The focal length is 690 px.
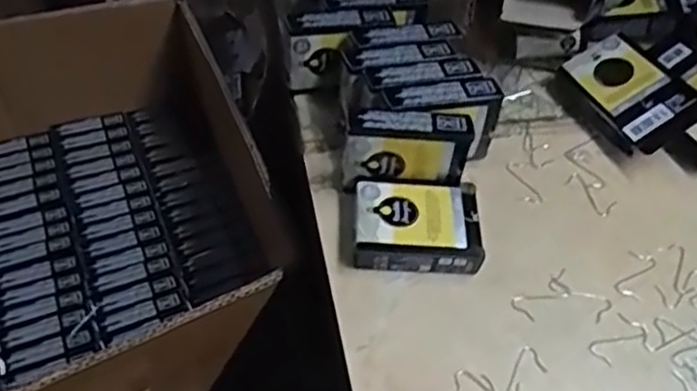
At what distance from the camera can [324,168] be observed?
45.2 centimetres

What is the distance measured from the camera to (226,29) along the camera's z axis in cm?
95.3

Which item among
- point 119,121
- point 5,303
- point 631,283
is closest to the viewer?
point 631,283

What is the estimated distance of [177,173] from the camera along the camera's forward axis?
2.186 feet

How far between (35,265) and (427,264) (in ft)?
1.219

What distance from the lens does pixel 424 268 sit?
39.6cm

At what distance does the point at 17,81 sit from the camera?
70.5 cm

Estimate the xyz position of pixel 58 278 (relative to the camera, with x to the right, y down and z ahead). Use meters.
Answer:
(-0.245, 0.071, 0.587)

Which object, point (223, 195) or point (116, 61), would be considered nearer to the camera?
point (223, 195)

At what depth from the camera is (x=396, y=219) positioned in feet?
1.306

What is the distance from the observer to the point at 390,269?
395 millimetres

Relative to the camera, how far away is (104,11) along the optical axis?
24.86 inches

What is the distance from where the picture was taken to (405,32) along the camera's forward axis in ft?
1.498

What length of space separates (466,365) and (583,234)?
12.3 centimetres

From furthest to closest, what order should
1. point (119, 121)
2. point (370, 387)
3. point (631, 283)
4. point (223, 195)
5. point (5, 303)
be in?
point (119, 121)
point (223, 195)
point (5, 303)
point (631, 283)
point (370, 387)

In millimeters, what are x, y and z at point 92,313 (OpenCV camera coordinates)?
(-205, 95, 556)

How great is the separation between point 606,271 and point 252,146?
26.4 cm

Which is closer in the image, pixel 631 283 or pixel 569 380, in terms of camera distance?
pixel 569 380

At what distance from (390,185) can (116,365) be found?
0.642ft

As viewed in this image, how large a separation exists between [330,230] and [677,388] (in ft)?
0.677

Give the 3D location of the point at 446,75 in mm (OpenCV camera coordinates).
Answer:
(61, -74, 431)

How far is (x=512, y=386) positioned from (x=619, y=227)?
5.41 inches

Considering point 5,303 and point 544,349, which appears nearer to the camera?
point 544,349
